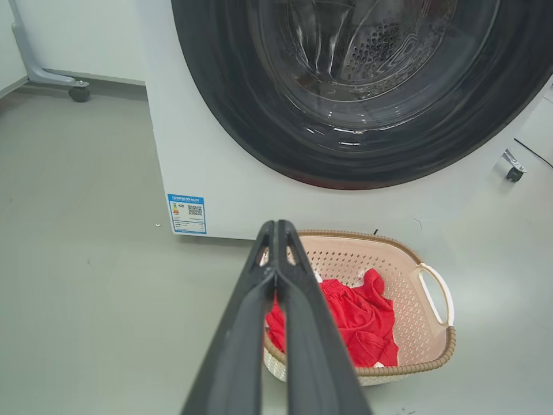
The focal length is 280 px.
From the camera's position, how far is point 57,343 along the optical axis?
44.0 centimetres

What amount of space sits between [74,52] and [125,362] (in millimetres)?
1178

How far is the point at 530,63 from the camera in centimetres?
36.8

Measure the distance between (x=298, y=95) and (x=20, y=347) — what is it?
60.3 cm

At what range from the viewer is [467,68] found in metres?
0.41

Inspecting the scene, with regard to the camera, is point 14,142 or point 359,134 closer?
point 359,134

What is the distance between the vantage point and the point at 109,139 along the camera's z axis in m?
0.91

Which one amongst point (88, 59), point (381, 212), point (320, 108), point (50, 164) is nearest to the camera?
point (320, 108)

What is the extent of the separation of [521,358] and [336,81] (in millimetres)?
669

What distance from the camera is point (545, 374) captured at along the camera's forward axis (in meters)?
0.53

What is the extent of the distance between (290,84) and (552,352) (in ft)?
2.58

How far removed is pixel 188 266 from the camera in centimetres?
60.1

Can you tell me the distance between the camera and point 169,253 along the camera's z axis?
0.62 metres

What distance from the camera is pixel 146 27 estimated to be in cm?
37.4

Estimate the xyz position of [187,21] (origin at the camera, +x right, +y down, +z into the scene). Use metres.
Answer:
(-0.110, -0.231, 0.350)

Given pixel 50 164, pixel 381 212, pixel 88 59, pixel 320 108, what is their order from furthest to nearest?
pixel 88 59 > pixel 50 164 > pixel 381 212 > pixel 320 108

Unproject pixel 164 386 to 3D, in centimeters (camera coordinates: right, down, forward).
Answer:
(-17.4, 27.8, 41.5)

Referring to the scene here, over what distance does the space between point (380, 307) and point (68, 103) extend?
1.25m

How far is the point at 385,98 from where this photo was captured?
17.96 inches

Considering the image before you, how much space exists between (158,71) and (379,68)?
0.34m

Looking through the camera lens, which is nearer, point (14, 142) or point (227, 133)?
point (227, 133)

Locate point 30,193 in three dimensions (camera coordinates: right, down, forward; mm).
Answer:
(-615, -35, 677)

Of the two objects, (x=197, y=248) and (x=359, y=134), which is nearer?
(x=359, y=134)
